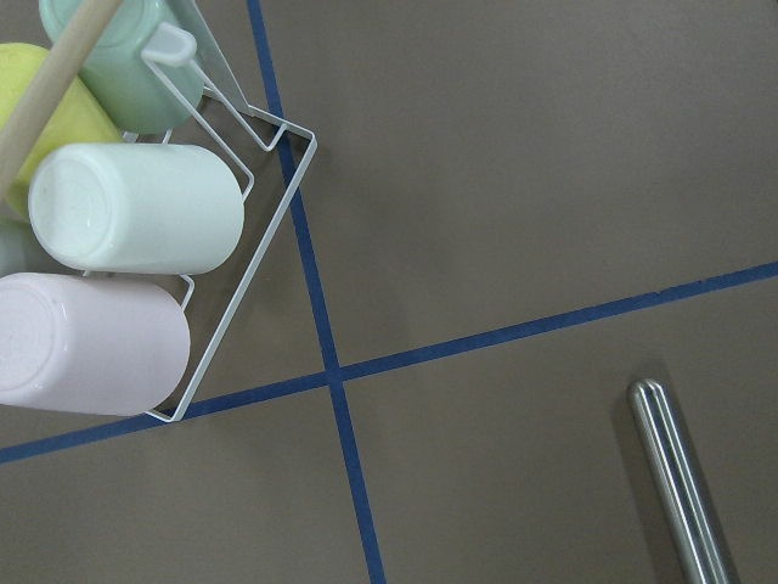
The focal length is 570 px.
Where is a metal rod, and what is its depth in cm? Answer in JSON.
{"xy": [700, 544], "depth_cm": 34.8}
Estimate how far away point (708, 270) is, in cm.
39.6
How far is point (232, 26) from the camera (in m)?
0.442
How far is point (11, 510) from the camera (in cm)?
38.1
